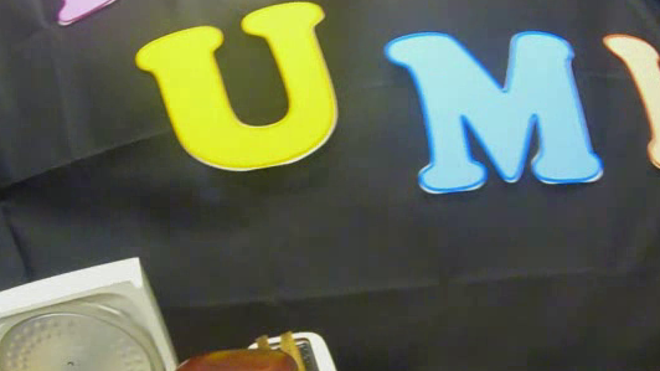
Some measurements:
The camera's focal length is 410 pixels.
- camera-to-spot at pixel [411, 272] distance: 669 millimetres
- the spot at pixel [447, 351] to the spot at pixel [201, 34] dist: 768 millimetres
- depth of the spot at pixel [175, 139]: 683 millimetres
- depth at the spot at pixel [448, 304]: 664 millimetres
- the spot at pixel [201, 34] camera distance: 638 millimetres
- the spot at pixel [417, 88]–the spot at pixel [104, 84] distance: 567 millimetres
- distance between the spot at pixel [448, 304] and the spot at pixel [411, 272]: 97 millimetres
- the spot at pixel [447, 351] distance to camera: 670 millimetres
